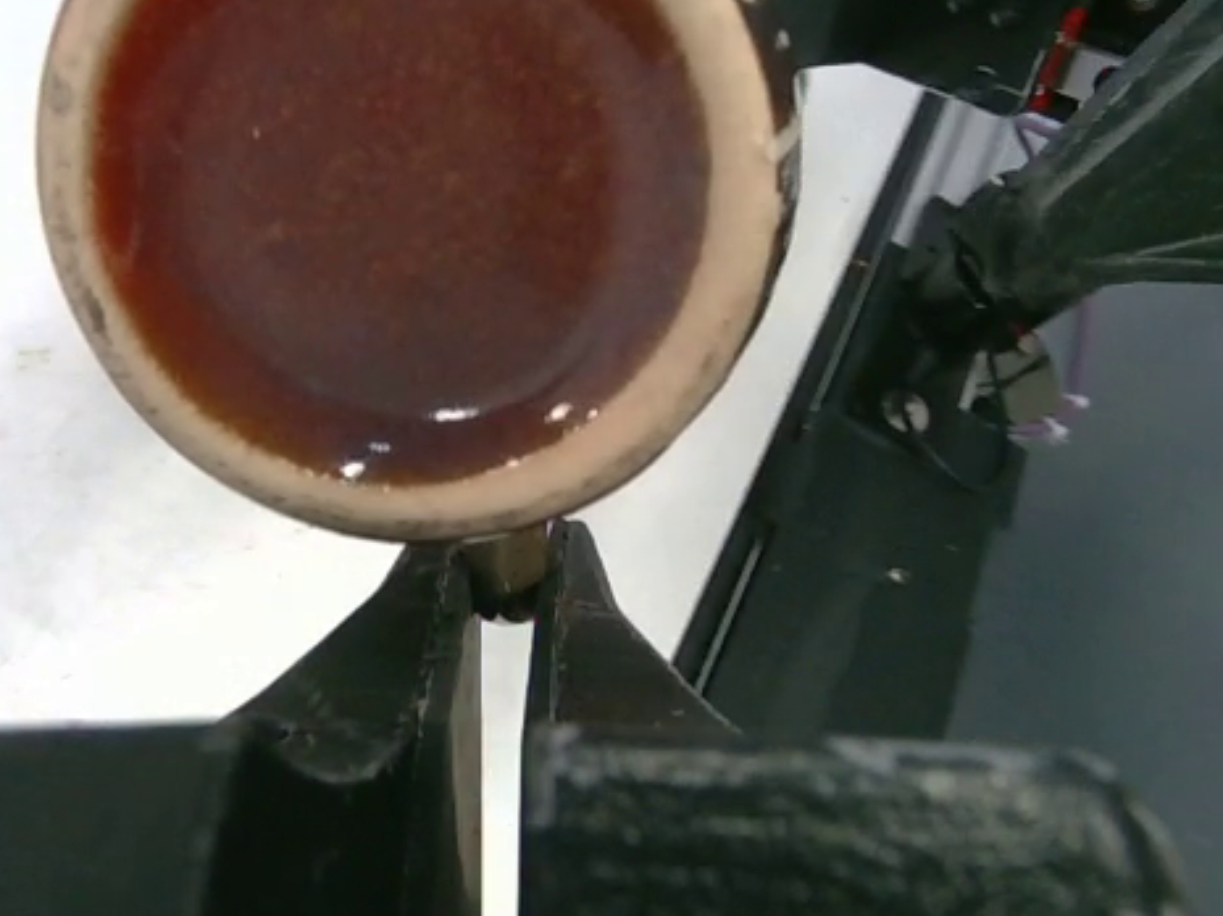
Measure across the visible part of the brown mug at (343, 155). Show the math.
True size ≈ 6.3 cm
Endpoints: (40, 155), (795, 155)
Size in pixels = 795 − 40 = 755 px
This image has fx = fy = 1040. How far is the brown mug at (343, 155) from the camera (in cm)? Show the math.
Depth = focal length × true size / size in pixels = 1040 × 6.3 / 755 = 8.7 cm
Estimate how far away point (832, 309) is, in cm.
65.9
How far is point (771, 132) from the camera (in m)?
0.08
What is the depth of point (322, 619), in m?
0.49
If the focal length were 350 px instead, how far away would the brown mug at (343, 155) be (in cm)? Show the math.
Depth = focal length × true size / size in pixels = 350 × 6.3 / 755 = 2.9 cm
